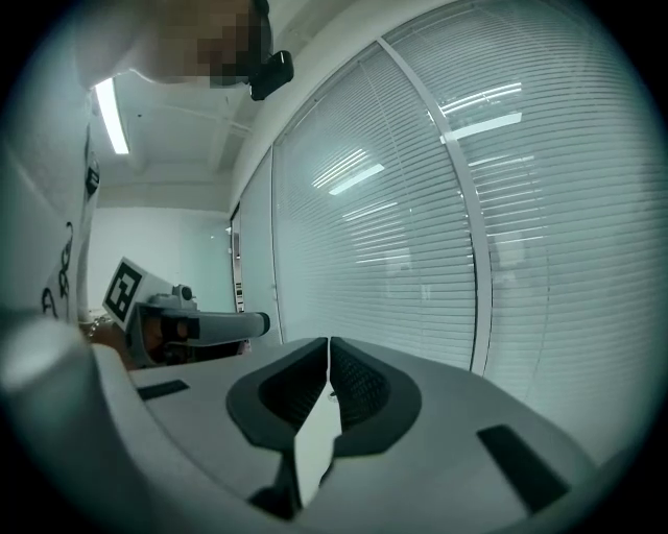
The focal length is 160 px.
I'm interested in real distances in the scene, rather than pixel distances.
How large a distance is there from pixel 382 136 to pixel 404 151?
124 mm

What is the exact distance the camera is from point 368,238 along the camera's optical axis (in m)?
0.545

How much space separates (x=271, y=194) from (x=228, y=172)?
8.199 ft

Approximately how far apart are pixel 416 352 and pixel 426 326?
3.69 inches

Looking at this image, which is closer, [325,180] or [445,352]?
[445,352]

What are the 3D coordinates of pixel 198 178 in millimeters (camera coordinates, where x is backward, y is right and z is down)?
(-2119, -2460, -1551)

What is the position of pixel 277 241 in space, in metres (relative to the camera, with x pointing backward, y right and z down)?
(-1.013, -0.385, -0.153)

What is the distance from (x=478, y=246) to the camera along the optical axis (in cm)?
27.9

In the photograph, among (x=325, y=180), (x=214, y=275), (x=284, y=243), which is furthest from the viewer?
(x=214, y=275)

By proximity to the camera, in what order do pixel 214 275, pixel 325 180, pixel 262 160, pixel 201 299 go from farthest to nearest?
1. pixel 214 275
2. pixel 201 299
3. pixel 262 160
4. pixel 325 180

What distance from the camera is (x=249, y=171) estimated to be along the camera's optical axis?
1.520 m

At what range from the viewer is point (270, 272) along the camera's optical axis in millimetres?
1082

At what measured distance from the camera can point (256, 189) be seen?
53.18 inches

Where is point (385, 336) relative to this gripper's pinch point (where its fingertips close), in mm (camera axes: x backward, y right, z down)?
(-401, 184, 198)

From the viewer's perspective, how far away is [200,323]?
113 mm

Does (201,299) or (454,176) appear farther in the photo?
(201,299)

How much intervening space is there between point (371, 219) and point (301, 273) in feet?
1.562

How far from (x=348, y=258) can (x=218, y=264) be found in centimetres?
260.5

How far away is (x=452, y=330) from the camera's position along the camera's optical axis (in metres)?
0.357

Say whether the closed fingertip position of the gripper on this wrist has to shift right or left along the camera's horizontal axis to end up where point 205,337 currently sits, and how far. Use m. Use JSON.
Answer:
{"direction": "left", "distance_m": 0.111}

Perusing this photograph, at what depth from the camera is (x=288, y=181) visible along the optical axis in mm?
919

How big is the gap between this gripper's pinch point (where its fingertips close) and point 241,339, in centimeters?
8.7

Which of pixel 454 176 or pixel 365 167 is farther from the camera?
pixel 365 167

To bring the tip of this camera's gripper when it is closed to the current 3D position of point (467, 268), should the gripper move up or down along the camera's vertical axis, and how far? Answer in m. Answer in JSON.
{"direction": "up", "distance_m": 0.042}

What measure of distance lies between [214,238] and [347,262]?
2697 millimetres

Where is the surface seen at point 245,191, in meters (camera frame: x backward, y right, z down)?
(-1.650, -1.067, -0.877)

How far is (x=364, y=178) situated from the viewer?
54.1 centimetres
